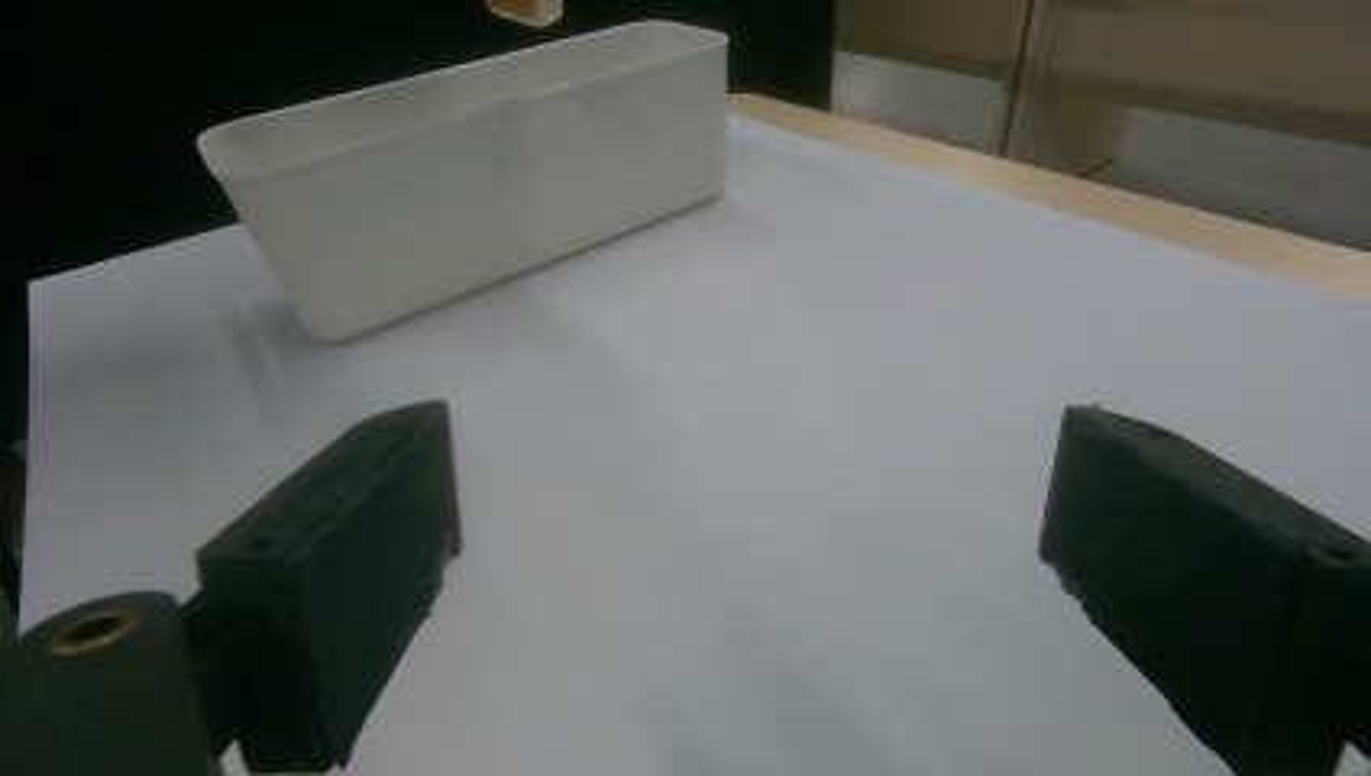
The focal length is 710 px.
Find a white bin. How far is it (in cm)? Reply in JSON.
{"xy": [421, 185], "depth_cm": 33.5}
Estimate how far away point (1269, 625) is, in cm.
6.4
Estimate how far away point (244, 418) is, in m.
0.316
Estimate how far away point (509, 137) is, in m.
0.348
